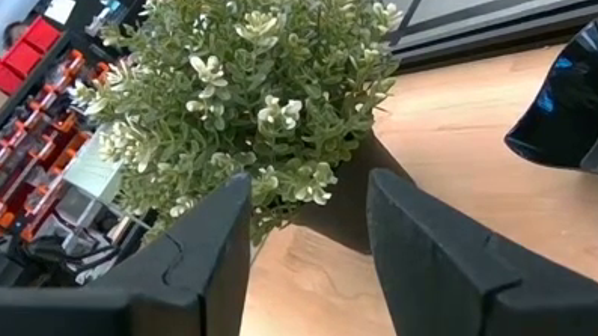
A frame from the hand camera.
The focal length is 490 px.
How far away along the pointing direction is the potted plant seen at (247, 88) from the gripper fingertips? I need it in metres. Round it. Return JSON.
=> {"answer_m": 0.14}
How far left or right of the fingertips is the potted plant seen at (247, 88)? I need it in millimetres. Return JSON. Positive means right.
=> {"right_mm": -16}
